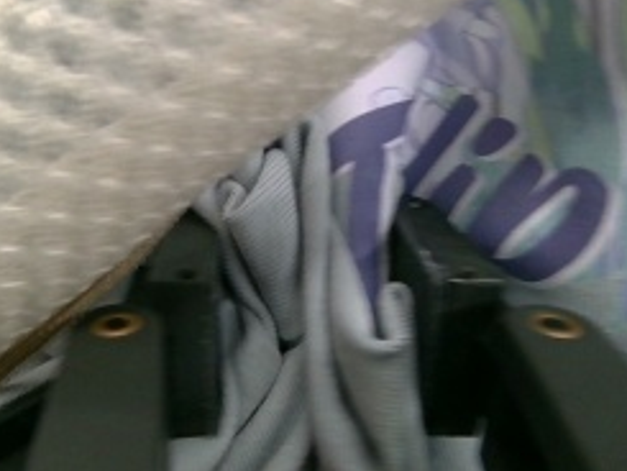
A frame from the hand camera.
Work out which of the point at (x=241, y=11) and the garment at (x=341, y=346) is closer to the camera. The point at (x=241, y=11).
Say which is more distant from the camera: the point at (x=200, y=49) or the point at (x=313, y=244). The point at (x=313, y=244).
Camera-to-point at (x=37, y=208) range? 2.8 inches.
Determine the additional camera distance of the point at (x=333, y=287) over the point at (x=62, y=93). 1.1 inches.
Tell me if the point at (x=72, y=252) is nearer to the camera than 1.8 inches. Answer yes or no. No.
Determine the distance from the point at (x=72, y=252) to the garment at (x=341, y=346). 1.7 inches.
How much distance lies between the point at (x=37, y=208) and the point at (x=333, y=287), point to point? 1.9 inches.
